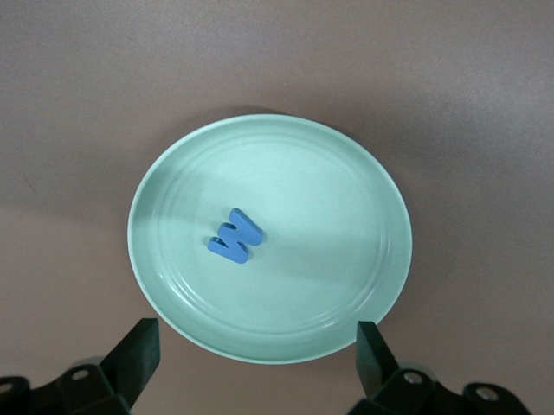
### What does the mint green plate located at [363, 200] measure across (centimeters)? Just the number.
19.6

